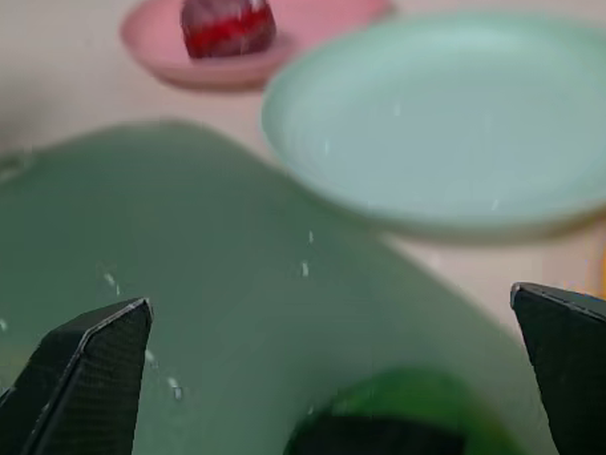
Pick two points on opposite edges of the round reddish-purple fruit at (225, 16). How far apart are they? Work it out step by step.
Physical size ≈ 5.6 cm
Endpoints: (181, 24), (270, 9)
Size in the image = √((270 - 181)² + (24 - 9)²) = 90 px
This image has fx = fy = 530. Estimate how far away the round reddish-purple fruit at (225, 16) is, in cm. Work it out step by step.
Depth = focal length × physical size / size in the image = 530 × 5.6 / 90 = 33.0 cm
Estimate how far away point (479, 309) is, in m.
0.184
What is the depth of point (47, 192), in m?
0.275
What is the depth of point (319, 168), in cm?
25.6
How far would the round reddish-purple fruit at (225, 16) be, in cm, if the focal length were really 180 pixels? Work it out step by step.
Depth = focal length × physical size / size in the image = 180 × 5.6 / 90 = 11.2 cm
